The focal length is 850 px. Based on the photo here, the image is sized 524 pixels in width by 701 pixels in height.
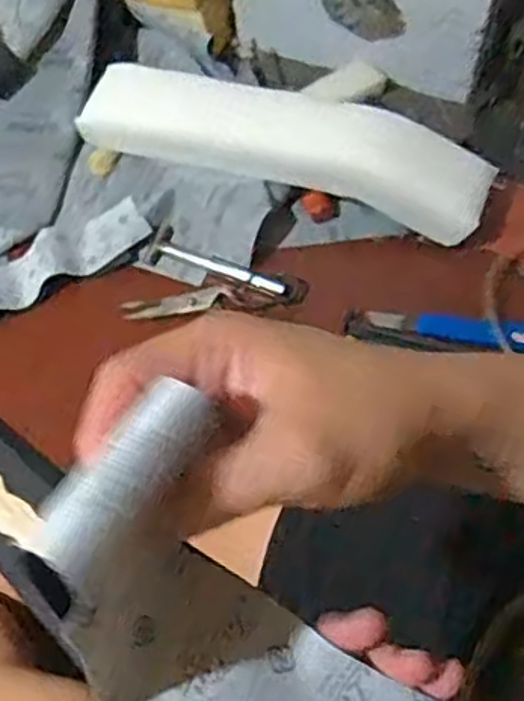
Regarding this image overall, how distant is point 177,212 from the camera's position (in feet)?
3.288

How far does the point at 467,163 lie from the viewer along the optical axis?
38.09 inches

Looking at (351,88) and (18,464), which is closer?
(18,464)

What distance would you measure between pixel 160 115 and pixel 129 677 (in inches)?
31.64

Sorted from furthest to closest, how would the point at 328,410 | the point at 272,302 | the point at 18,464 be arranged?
1. the point at 272,302
2. the point at 18,464
3. the point at 328,410

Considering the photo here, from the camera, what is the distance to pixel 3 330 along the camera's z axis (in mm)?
958

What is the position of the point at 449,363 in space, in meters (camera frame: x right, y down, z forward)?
(0.069, 0.005, 0.317)

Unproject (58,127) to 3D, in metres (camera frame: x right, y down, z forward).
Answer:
(-0.251, -0.273, 1.058)

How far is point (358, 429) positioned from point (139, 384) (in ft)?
0.248

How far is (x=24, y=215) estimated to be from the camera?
3.425ft

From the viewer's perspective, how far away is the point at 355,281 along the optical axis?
99.0 centimetres

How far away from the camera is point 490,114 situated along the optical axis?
1.117m

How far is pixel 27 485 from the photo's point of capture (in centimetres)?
67.2

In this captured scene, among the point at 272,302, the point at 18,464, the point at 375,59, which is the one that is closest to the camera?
the point at 18,464

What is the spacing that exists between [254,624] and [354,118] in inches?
28.87

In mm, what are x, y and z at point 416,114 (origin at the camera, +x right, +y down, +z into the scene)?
(202, -310, 1141)

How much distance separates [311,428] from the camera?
28.3cm

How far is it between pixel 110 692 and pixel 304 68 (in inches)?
39.26

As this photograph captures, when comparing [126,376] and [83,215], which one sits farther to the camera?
[83,215]

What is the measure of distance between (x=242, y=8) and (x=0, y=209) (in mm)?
399

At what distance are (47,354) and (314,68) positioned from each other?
53.7cm

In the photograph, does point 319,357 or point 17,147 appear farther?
point 17,147

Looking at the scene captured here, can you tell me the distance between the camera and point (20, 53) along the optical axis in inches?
43.83
